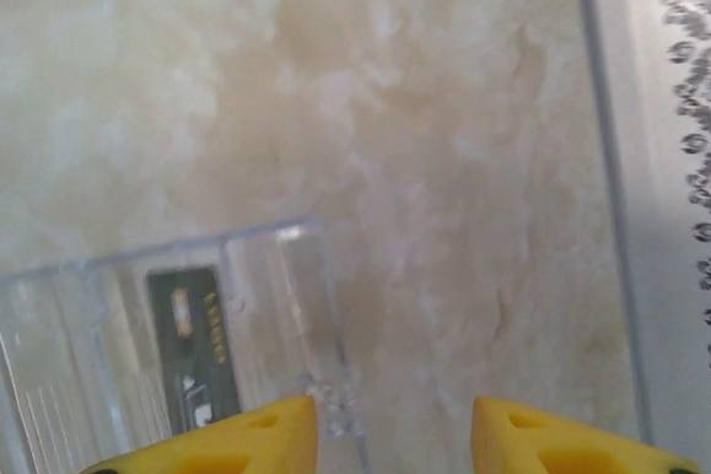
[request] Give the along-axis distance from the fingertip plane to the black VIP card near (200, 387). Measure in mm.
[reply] 26 mm
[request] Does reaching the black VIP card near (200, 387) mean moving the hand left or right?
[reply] Left
